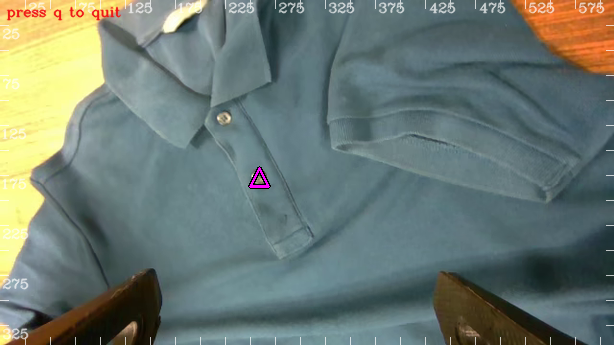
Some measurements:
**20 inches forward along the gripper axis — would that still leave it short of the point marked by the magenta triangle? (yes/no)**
No.

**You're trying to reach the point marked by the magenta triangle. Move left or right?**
Left.

